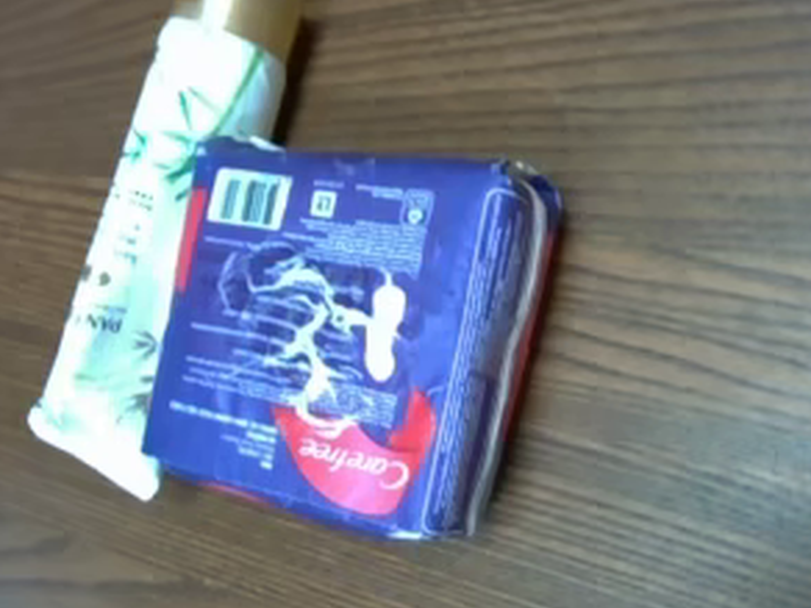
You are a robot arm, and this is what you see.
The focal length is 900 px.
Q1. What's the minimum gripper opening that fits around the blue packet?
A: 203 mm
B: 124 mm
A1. B

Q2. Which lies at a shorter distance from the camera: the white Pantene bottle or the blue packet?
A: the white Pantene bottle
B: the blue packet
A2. B

